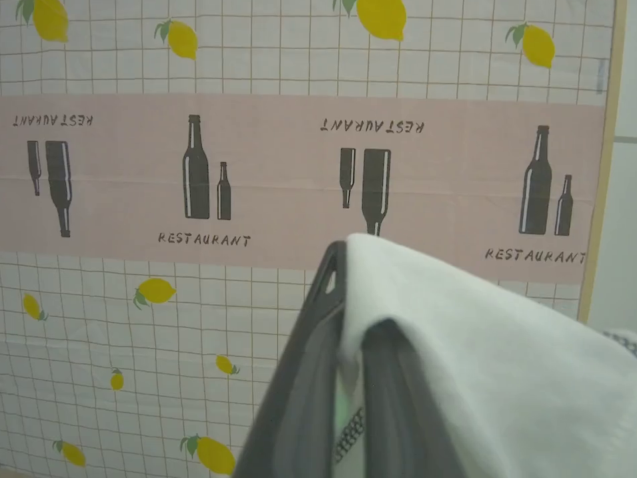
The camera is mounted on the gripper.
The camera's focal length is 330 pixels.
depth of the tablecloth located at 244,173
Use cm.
58.2

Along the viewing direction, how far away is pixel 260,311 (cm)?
62.4

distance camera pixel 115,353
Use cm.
68.0

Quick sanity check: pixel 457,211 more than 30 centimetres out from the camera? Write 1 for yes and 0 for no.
1

